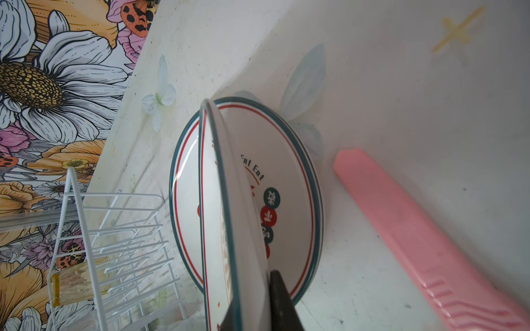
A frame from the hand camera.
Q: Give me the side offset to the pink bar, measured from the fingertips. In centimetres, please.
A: 11.0 centimeters to the right, approximately.
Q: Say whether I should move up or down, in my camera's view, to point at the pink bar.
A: The gripper should go down.
